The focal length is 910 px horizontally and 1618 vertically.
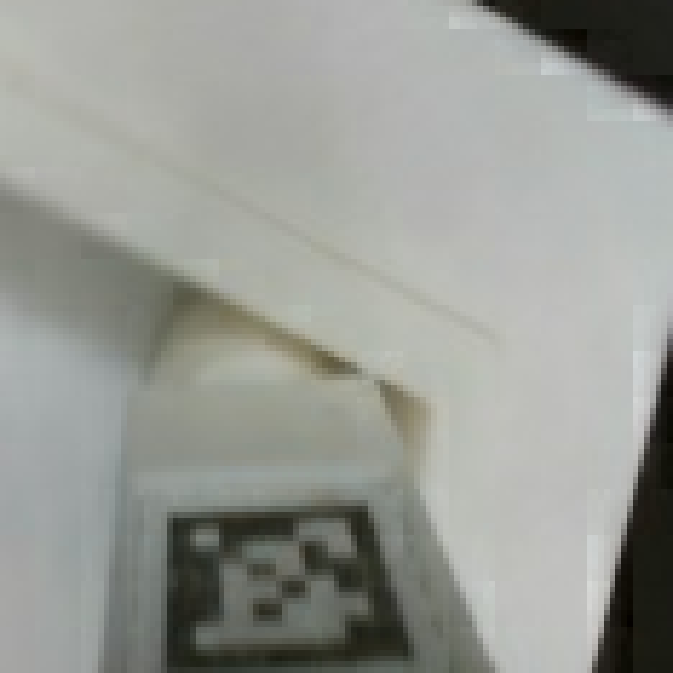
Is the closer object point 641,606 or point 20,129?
point 20,129

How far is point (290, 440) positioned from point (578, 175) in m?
0.04

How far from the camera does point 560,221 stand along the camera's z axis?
115 mm

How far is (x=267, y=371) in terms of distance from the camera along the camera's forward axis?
11.6cm

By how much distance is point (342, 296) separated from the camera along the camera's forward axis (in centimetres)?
11.3

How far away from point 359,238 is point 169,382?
0.088ft

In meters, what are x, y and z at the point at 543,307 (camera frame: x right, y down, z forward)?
(0.025, -0.002, 0.116)

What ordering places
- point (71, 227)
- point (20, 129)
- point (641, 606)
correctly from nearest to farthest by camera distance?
point (20, 129), point (71, 227), point (641, 606)

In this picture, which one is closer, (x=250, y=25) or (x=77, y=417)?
(x=250, y=25)

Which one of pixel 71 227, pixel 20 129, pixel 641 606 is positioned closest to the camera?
pixel 20 129

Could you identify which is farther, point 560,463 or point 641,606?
point 641,606

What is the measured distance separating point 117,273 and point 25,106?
0.101 feet

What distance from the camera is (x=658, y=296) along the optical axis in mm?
118

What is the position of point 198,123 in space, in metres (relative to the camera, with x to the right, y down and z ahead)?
(-0.016, -0.014, 0.108)

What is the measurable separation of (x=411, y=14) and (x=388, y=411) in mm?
27

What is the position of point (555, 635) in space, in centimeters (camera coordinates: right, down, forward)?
(2.8, 2.2, 12.1)

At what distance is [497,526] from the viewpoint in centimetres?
11.8

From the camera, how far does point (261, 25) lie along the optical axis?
0.11 meters

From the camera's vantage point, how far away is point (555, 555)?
0.12 m

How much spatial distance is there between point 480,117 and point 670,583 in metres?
0.07

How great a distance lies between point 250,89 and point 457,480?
38 mm

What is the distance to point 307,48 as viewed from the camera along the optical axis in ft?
0.36

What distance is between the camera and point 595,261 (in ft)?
0.38
